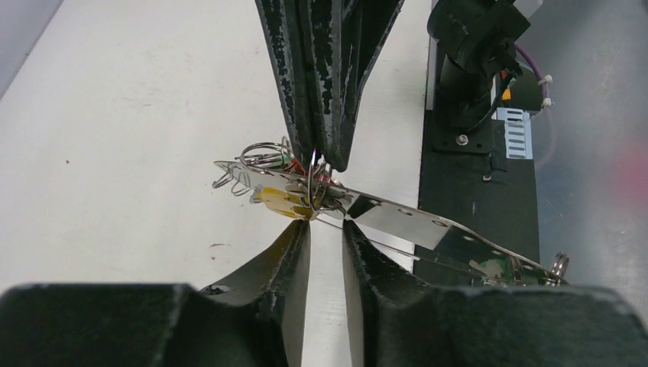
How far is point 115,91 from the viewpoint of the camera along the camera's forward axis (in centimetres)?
49.5

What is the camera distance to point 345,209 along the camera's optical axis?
0.136 m

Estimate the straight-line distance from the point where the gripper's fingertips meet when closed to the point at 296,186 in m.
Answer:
0.028

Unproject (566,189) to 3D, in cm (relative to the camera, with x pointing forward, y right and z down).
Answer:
(35.9, 26.1, 0.3)

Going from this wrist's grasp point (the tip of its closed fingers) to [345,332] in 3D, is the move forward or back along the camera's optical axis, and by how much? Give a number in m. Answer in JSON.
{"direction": "forward", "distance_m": 0.182}

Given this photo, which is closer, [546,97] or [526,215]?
[526,215]

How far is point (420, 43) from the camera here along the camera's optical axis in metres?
0.454

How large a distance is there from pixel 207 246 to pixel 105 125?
254 millimetres

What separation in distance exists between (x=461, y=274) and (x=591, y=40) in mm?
360

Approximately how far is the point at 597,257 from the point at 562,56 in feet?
0.854

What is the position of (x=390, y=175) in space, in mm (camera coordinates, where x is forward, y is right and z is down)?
(389, 73, -13)

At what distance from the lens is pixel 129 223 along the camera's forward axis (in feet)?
1.333

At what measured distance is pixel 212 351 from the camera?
0.046 m

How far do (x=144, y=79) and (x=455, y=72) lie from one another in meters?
0.441

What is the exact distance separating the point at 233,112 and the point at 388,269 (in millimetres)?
408

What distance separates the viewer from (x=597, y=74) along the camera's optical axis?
1.337 ft

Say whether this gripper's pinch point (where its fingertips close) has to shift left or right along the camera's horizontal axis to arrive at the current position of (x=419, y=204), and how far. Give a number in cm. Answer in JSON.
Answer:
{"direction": "right", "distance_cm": 10.3}

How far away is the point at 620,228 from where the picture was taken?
337 millimetres

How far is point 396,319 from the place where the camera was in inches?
1.82

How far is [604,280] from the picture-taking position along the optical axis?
1.050ft

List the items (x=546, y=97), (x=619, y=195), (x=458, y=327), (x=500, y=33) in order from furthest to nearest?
(x=546, y=97) → (x=619, y=195) → (x=500, y=33) → (x=458, y=327)

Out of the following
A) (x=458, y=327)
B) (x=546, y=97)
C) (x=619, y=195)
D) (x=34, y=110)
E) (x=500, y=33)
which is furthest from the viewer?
(x=34, y=110)

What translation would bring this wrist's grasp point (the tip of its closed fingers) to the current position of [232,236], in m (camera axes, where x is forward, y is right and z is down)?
(0.235, -0.109, 0.039)

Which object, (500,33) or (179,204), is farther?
(179,204)

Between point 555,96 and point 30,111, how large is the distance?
74.6 cm

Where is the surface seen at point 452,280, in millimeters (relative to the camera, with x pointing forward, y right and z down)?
(337, 127, 96)
